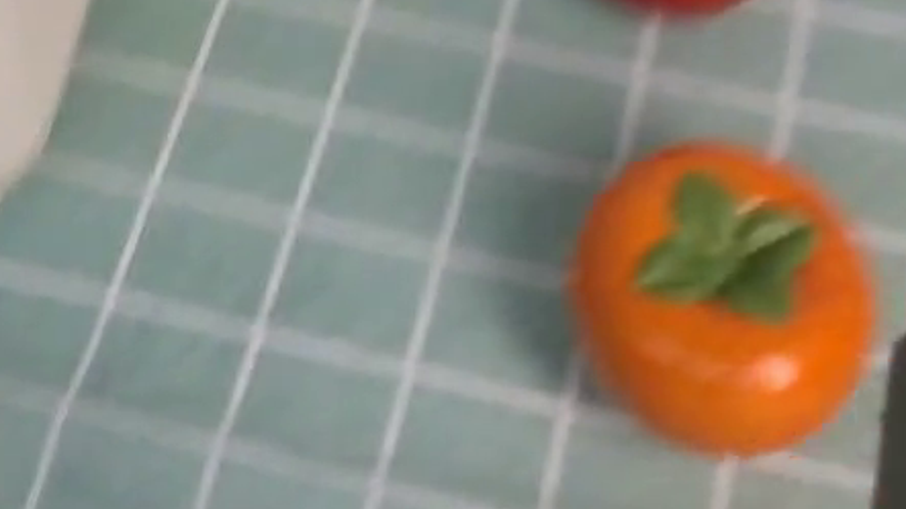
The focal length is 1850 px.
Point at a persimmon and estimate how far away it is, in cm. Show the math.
Location: (718, 274)
Endpoints: (676, 442), (771, 157)
Span in the image = √((771 - 676)² + (442 - 157)²) = 300 px
Real span ≈ 8.2 cm
Depth = focal length · real span / span in the image = 1850 · 8.2 / 300 = 50.6 cm
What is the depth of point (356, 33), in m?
0.613
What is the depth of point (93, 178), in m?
0.589
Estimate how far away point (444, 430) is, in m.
0.536
